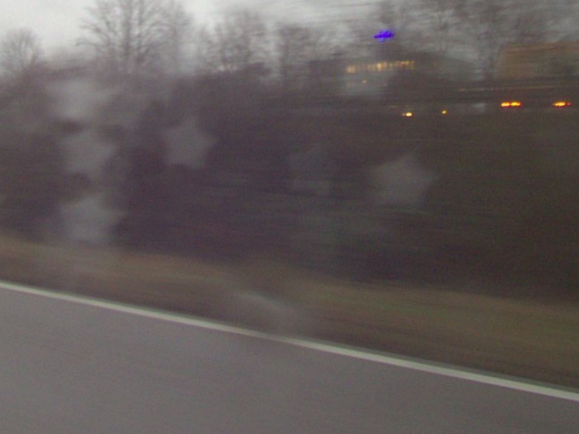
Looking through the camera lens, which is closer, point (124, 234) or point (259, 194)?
point (259, 194)

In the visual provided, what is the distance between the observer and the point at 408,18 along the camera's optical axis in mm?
12373

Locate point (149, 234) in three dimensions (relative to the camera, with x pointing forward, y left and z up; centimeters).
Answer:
(1266, 230, -30)

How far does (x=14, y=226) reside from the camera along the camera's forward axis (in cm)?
1451

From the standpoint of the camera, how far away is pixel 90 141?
14.8 metres

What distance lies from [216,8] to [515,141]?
8885mm

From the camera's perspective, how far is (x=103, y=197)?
48.7 ft

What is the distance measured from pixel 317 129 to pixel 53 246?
5212 mm

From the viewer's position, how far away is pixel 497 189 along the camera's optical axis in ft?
37.2

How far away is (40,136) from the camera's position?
1369 cm

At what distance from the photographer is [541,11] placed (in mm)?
10779

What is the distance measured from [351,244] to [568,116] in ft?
10.5

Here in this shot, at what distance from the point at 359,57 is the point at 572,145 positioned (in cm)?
328

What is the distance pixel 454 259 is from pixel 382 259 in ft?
2.89

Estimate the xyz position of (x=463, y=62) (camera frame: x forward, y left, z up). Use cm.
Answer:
(1137, -239, 213)

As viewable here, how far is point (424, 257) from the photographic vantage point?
35.8 ft

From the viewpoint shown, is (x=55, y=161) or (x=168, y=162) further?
(x=55, y=161)

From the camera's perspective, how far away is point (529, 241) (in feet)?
32.3

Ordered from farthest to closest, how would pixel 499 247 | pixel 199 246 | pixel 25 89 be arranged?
pixel 25 89
pixel 199 246
pixel 499 247

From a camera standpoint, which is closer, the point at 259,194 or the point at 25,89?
the point at 259,194

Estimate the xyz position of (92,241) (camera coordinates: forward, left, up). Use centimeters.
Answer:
(1203, 312, -40)

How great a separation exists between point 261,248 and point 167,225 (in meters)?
2.97

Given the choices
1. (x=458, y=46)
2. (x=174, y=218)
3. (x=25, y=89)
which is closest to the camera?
(x=458, y=46)
